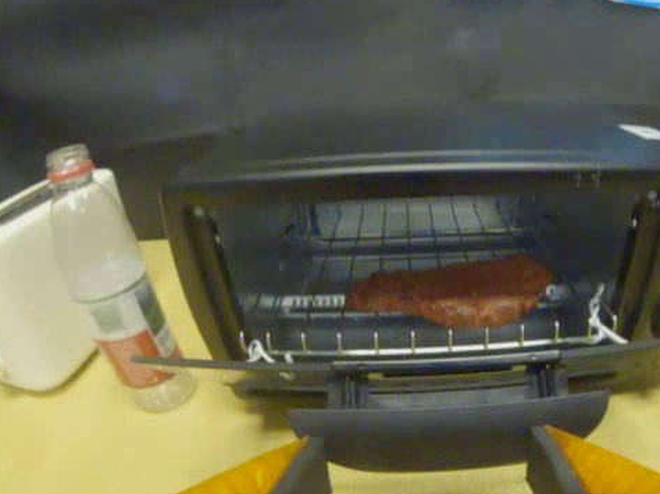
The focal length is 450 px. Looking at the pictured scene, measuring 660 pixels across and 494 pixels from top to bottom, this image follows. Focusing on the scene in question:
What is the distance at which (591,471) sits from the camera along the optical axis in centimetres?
9.7

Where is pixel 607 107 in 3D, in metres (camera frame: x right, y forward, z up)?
(0.372, 0.494, 0.223)

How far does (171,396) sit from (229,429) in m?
0.07

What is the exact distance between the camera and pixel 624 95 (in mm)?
482

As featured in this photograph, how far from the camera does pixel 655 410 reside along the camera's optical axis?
0.26 metres

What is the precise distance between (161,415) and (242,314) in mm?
150

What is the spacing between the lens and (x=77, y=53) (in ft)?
1.71

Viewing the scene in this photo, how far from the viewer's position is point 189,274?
280 mm

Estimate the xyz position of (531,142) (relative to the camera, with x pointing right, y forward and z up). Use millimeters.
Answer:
(118, 238, 72)

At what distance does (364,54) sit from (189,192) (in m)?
0.38

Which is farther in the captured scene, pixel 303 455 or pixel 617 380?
pixel 617 380

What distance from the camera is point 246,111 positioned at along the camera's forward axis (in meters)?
0.56

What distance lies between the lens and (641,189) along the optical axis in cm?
19.7

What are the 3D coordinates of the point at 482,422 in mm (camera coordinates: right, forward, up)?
(52, 139, -72)

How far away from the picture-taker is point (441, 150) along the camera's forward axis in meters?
0.23

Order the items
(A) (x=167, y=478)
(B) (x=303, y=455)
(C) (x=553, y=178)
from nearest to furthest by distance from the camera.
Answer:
(B) (x=303, y=455)
(C) (x=553, y=178)
(A) (x=167, y=478)

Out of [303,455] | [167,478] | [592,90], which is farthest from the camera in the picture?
[592,90]

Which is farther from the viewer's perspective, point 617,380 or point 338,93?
point 338,93

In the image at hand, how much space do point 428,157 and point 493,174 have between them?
0.04 meters

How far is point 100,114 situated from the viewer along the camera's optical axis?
56.5 centimetres

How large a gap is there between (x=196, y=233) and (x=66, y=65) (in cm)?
51.4

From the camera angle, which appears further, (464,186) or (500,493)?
(500,493)

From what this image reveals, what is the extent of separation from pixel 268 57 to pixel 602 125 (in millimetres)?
417
